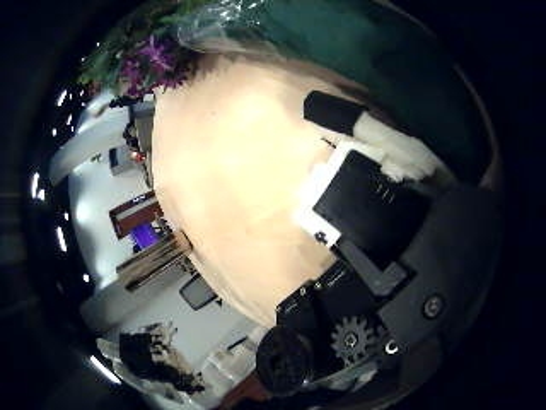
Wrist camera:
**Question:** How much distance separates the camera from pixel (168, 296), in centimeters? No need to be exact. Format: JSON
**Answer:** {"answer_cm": 141}

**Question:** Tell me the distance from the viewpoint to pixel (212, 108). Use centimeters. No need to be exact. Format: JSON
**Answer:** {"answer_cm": 10}

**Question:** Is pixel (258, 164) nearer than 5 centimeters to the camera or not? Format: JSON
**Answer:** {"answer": false}

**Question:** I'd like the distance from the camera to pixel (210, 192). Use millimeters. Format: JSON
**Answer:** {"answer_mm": 158}

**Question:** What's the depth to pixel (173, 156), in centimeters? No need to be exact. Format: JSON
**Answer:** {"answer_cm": 20}

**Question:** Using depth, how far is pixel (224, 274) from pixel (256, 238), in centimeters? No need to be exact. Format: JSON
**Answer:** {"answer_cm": 23}

